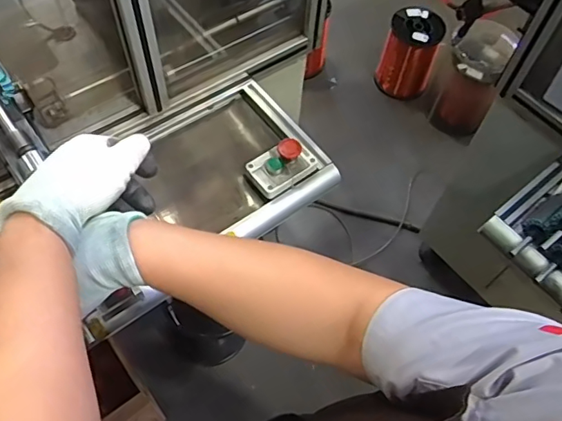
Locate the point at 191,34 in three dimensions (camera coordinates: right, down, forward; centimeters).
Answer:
(-17.5, -34.7, 100.8)

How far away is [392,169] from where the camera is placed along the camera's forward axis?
189.7cm

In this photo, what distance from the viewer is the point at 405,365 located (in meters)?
0.36

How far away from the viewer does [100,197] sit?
0.41 meters

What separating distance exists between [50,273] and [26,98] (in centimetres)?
58.5

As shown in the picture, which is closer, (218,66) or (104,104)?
(104,104)

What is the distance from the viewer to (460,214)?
1.47m

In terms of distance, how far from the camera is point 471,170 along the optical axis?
52.10 inches

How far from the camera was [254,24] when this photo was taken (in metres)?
1.03

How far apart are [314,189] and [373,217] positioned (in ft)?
3.56

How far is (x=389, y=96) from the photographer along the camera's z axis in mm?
2332

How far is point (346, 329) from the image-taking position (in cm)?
41.4

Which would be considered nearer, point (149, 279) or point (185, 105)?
point (149, 279)

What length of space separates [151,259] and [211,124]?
57.2cm

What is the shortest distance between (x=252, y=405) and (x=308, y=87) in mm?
1416

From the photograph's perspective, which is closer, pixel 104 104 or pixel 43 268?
pixel 43 268

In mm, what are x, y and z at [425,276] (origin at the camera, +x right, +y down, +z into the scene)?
(555, 253, 1932)

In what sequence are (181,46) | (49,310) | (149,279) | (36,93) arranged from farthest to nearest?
1. (181,46)
2. (36,93)
3. (149,279)
4. (49,310)

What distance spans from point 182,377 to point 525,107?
3.766ft

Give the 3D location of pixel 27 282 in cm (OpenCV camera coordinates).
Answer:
(-16.6, 4.7, 33.8)

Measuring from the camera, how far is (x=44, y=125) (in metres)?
0.85

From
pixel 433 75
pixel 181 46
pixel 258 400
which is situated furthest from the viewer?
pixel 433 75

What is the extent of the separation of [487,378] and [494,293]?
1374 millimetres
